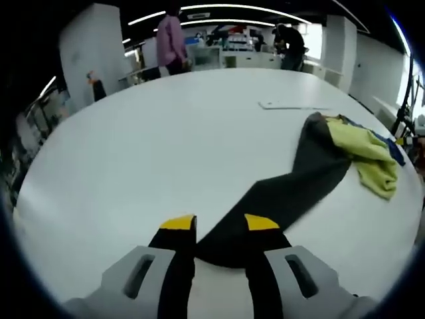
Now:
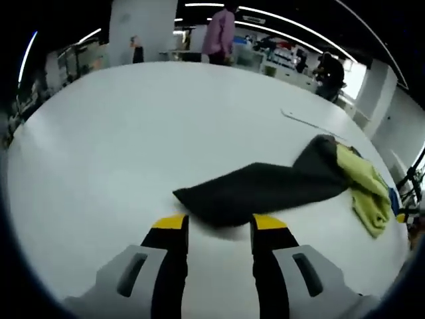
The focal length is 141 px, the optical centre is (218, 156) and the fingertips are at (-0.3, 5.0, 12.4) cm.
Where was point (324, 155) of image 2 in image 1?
[318, 138]
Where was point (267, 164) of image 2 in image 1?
[268, 179]
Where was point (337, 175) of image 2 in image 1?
[336, 156]
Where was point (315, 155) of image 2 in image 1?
[310, 143]
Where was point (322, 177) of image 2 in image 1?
[325, 166]
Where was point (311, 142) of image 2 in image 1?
[303, 131]
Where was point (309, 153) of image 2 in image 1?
[304, 144]
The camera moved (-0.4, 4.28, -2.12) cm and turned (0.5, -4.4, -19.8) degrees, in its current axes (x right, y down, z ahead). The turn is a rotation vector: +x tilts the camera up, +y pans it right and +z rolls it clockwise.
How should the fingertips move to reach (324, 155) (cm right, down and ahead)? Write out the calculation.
In image 1: (318, 138)
Lens distortion: too large to triangulate
Depth ~ 23.8 cm
Right of the camera ~ 22.4 cm
Down from the camera ~ -0.2 cm
From the fingertips = (right, down, depth) - fingertips = (22.4, -0.2, 23.8) - (-0.3, 5.0, 12.4) = (22.7, -5.2, 11.4) cm
Would the fingertips close on that exact spot? no
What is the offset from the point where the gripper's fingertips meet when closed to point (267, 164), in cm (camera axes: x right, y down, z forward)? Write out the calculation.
In image 1: (268, 179)
Lens distortion: small
Without the rotation = (268, 179) rotated by (-0.5, 4.4, 19.8) degrees = (269, 199)
Shift in y = 199 - 164 = 35 px
Pixels from centre = 199 - 156 = 43 px
Depth = (focal length * move down - pixels from centre * move ahead) / shift = (141 * 4.28 - 43 * (-2.12)) / 35 = (603.48 - (-91.16)) / 35 = 694.64 / 35 = 19.8 cm
Right of the camera ~ 7.2 cm
Down from the camera ~ 1.2 cm
From the fingertips = (right, down, depth) - fingertips = (7.2, 1.2, 19.8) - (-0.3, 5.0, 12.4) = (7.5, -3.8, 7.4) cm
Would the fingertips close on that exact spot? no
